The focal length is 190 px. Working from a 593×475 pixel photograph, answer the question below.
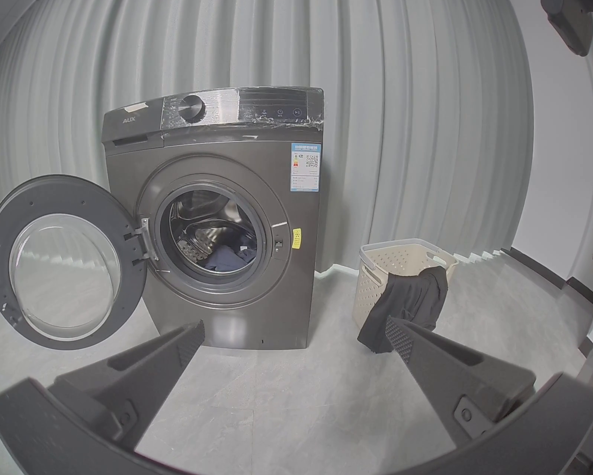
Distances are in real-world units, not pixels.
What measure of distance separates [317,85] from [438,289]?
3.394ft

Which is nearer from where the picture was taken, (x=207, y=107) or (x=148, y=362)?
(x=148, y=362)

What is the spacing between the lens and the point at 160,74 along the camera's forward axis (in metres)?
0.65

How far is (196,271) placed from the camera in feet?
1.91

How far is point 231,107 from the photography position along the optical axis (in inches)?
13.79

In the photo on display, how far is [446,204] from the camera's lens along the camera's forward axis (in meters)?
1.06

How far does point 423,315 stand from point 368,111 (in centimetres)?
95.8

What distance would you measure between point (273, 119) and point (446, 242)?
4.929 ft

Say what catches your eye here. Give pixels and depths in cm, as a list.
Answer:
- machine [233,187]: 43.8 cm

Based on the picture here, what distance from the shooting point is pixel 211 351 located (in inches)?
25.61

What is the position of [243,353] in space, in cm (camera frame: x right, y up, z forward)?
(-19.7, -44.5, 66.2)

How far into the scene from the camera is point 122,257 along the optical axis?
15.59 inches

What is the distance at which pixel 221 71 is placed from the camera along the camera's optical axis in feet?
2.29

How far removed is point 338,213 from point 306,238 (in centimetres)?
64.0

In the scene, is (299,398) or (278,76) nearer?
(299,398)

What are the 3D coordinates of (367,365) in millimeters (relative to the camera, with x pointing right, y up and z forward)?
(263, -476, 622)

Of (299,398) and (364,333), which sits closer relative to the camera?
(299,398)

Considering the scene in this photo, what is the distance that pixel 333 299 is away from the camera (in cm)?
98.1
